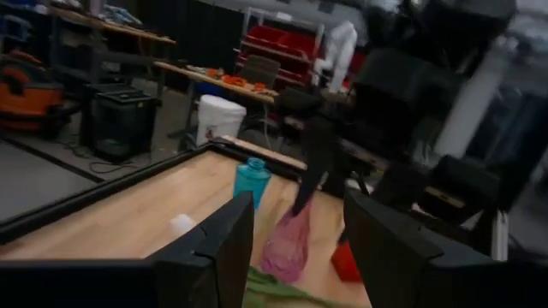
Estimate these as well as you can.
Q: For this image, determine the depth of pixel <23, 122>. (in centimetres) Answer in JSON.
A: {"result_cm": 217.4}
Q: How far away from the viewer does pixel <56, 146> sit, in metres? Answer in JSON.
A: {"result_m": 2.181}
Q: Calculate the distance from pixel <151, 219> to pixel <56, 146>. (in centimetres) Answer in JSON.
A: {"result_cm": 233.6}
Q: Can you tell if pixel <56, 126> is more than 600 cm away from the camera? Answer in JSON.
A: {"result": false}
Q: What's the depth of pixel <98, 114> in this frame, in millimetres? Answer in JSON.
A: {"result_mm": 2168}
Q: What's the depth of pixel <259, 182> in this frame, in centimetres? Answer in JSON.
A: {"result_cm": 52.6}
